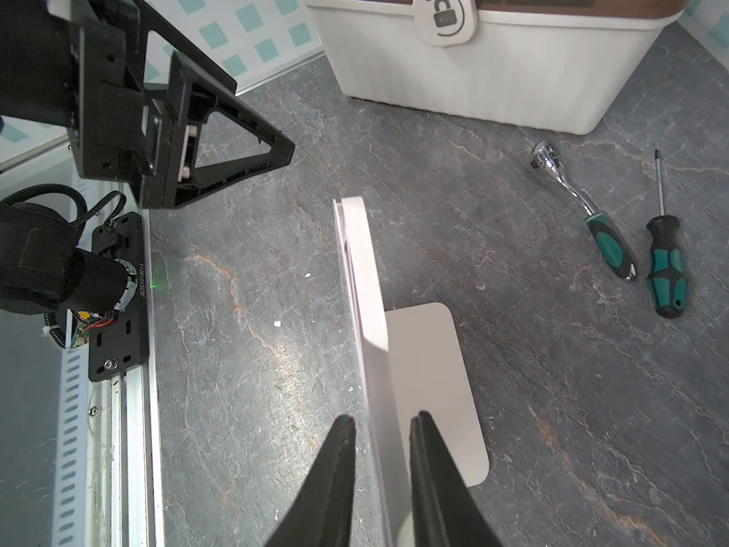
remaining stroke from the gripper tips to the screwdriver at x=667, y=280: 17.1 centimeters.
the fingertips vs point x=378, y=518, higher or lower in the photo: Higher.
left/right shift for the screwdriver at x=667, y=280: Right: 24.6 centimeters.
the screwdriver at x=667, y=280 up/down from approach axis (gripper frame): Down: 4.1 centimeters.
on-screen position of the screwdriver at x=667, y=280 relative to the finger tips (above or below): Above.
